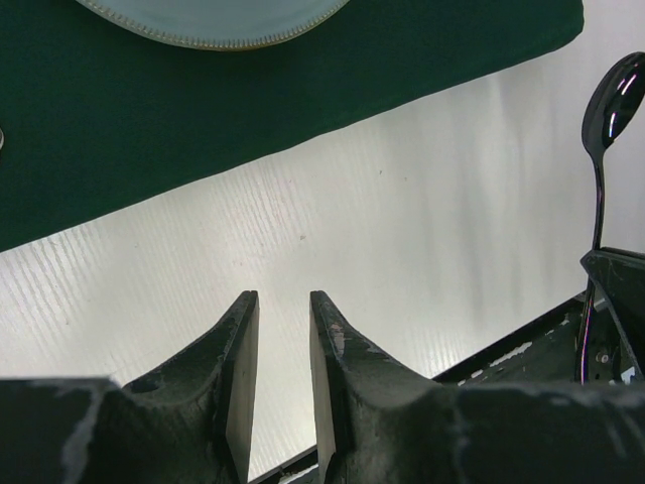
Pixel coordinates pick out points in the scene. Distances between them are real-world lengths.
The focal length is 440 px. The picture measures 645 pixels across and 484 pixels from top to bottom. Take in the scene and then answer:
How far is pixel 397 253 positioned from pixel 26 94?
24.2 cm

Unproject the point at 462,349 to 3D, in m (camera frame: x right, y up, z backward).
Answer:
(0.112, -0.087, -0.361)

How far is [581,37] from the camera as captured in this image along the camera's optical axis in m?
0.348

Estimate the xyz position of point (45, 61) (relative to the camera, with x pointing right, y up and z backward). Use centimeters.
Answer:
(-13.4, 8.8, -20.0)

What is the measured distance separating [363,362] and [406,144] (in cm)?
24.0

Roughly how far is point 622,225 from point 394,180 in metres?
0.249

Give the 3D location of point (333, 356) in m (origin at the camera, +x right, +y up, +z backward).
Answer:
(0.002, -0.023, -0.088)

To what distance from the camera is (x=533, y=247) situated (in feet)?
1.221

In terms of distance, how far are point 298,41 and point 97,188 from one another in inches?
5.45

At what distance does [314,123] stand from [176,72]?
0.083 meters

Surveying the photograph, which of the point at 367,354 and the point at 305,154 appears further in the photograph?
the point at 305,154

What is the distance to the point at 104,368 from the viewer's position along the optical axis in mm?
246

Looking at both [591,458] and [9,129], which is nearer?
[591,458]

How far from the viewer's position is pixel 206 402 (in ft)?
0.193

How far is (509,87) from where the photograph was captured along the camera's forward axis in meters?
0.329

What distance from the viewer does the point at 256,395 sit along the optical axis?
11.45 inches

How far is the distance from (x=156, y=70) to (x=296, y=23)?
0.078 meters

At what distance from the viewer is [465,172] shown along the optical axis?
0.328 m

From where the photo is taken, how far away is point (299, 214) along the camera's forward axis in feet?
0.915

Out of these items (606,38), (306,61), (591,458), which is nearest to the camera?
(591,458)

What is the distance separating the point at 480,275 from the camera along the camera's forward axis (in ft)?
1.160

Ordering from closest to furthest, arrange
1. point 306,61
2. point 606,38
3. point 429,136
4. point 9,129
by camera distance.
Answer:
point 9,129
point 306,61
point 429,136
point 606,38
